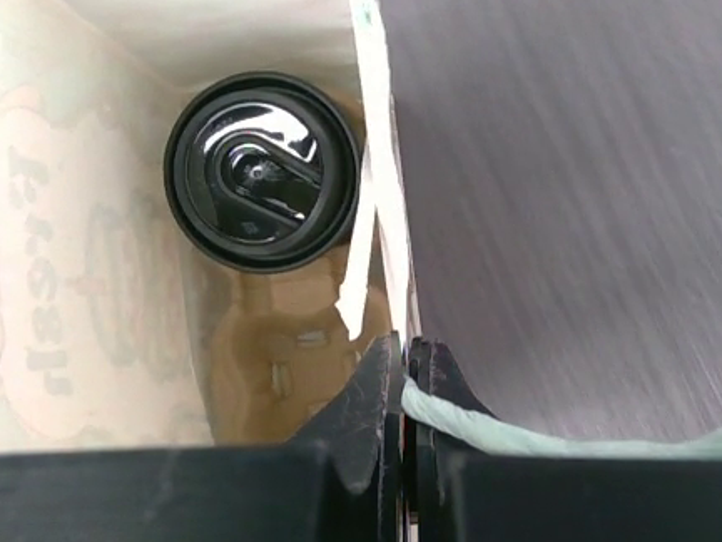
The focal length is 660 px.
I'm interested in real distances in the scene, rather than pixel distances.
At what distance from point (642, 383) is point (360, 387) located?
0.29 meters

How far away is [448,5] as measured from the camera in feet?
1.28

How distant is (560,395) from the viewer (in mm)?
364

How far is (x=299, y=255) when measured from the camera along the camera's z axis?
28.7 cm

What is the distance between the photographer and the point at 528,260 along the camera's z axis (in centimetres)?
37.2

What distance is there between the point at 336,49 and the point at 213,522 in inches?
11.65

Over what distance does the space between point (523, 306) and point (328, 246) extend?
14.2 centimetres

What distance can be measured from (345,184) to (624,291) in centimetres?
17.9

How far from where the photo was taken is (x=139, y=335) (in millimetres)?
294

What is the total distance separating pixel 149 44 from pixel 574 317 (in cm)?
25.7

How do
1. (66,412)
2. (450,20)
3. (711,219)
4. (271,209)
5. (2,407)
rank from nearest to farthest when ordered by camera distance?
(2,407) → (66,412) → (271,209) → (711,219) → (450,20)

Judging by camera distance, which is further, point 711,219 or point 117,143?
point 711,219

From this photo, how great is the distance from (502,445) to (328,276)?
27.3 centimetres

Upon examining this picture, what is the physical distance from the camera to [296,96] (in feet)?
0.91

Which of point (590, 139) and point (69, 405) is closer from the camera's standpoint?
point (69, 405)

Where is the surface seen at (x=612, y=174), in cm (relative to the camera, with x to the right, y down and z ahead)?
(14.4, -5.5, 36.1)

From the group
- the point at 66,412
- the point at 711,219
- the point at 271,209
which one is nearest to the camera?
the point at 66,412

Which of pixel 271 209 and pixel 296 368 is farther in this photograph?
pixel 296 368

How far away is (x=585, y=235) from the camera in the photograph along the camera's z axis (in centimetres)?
36.4

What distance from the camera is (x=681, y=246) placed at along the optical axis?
349 mm

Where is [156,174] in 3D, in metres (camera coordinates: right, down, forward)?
(-0.096, -0.046, 0.322)

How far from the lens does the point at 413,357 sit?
0.13 m

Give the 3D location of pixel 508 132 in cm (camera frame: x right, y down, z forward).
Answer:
(8.7, -8.1, 37.8)
